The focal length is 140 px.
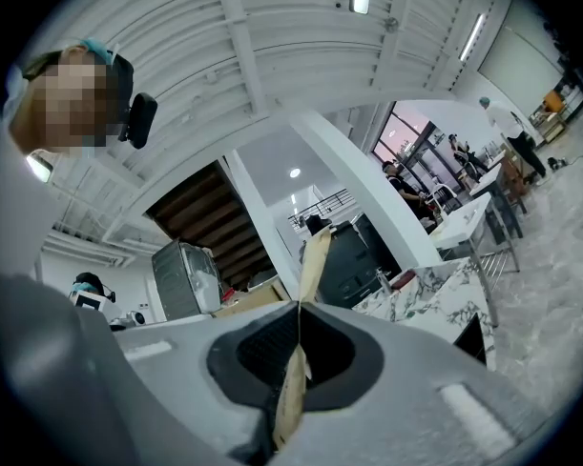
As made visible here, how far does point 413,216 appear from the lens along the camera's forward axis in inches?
32.97

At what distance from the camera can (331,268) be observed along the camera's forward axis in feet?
3.647

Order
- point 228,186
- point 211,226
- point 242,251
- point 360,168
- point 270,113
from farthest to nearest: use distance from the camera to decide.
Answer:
1. point 242,251
2. point 211,226
3. point 228,186
4. point 270,113
5. point 360,168

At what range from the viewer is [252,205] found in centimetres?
125.1

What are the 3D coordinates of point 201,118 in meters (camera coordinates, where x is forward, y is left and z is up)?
(1.165, 0.974, 1.218)

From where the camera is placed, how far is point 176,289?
1140 millimetres

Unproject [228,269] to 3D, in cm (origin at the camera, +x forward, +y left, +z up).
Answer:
(265.0, 122.4, -70.4)

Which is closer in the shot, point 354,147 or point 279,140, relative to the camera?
point 354,147

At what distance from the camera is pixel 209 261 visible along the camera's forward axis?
1.621 metres

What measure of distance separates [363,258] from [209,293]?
4.834ft

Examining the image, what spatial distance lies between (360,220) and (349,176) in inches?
22.56

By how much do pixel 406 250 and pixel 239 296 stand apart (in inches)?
51.62

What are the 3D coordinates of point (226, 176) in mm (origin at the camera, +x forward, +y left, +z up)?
(1783, 876, 753)

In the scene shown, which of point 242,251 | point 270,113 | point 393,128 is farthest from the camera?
point 393,128

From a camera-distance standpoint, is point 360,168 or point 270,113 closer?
point 360,168

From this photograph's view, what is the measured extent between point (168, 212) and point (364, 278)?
8.349 ft

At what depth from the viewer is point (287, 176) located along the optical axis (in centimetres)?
632.2

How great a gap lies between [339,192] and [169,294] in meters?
7.548

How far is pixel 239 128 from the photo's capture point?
50.65 inches

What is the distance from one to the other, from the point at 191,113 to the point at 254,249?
2144mm

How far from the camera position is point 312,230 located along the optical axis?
127.8 cm

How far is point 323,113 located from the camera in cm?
155.2

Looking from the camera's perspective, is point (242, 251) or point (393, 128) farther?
point (393, 128)
